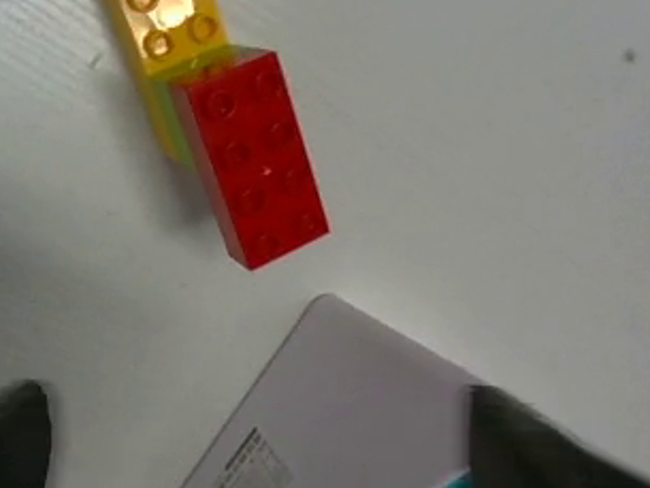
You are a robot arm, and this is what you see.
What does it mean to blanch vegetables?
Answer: Boil briefly, then cool in ice water
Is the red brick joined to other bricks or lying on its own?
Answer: Joined to other bricks
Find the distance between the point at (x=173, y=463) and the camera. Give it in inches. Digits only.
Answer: 14
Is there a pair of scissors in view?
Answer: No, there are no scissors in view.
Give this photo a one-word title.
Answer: Bricks
